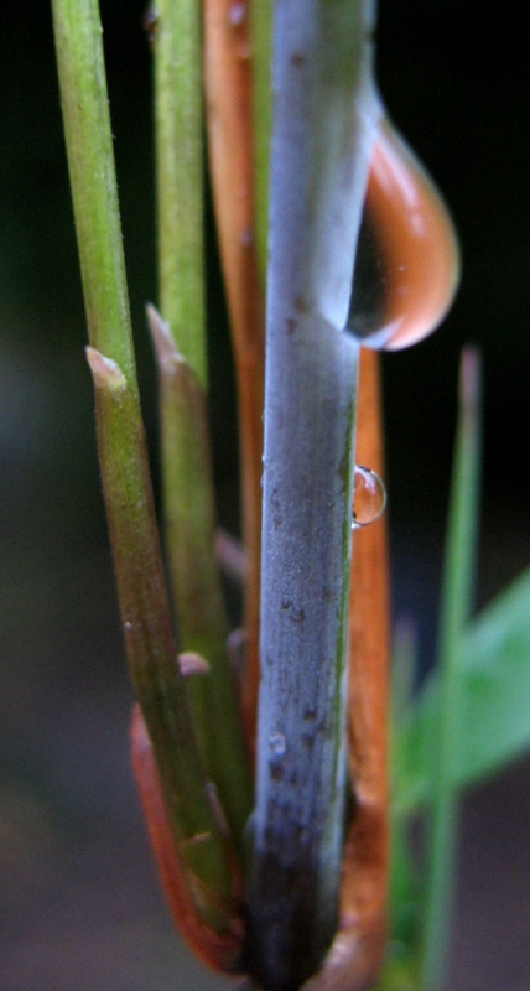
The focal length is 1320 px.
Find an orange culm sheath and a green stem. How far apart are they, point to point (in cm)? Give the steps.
Orange culm sheath: at (173, 864), depth ≈ 5.5 cm
Green stem: at (452, 670), depth ≈ 6.8 cm
Gap in the image plane ≈ 1.5 cm
Depth gap = 6.8 − 5.5 = 1.3 cm
Distance = √(gap in the image plane² + depth gap²) = √(1.5² + 1.3²) = 2.0 cm
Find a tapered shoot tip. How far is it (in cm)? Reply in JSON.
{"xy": [161, 337], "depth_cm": 5.6}
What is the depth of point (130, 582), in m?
0.051
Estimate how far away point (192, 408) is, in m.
0.057
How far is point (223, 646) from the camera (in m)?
0.060
